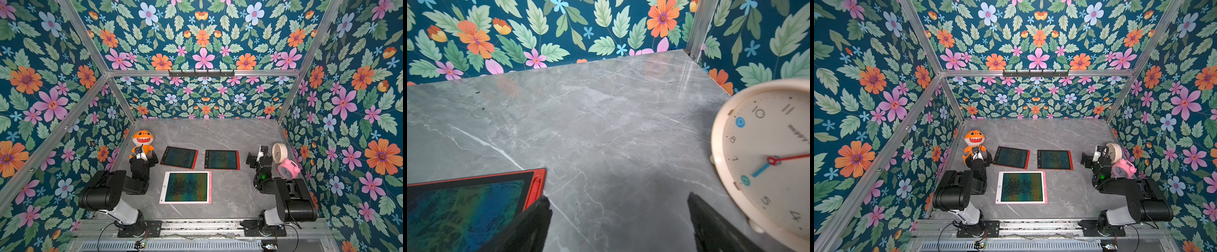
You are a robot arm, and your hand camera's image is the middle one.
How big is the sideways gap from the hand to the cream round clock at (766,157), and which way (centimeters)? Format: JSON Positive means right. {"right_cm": 15.4}
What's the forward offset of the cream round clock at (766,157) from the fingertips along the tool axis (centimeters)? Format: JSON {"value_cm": 5.0}
